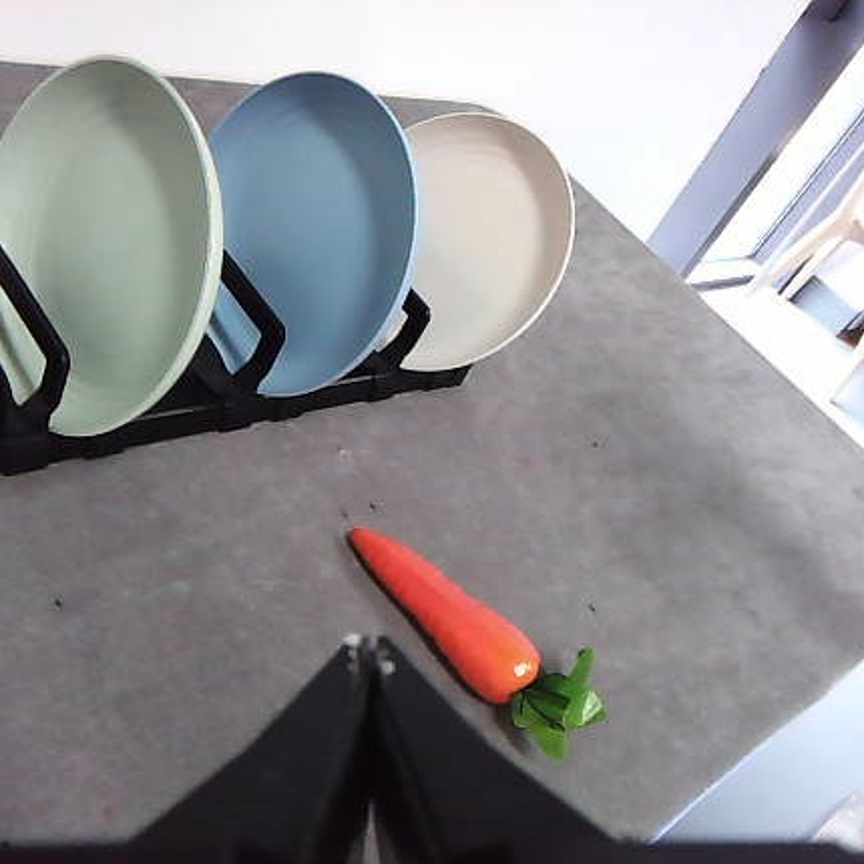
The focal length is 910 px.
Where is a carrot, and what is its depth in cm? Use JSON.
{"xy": [489, 652], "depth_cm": 51.2}
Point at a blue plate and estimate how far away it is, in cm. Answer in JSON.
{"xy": [310, 151], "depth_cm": 59.8}
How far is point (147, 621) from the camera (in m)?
0.473
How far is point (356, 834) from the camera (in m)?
0.115
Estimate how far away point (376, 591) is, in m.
0.554
